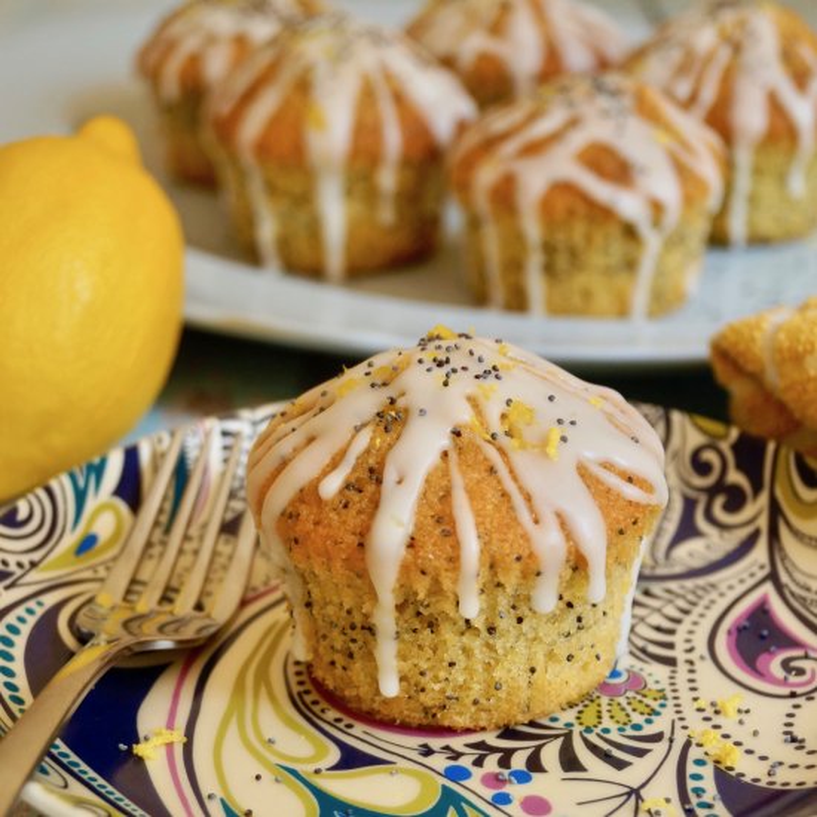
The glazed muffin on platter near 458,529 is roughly 64 mm across.
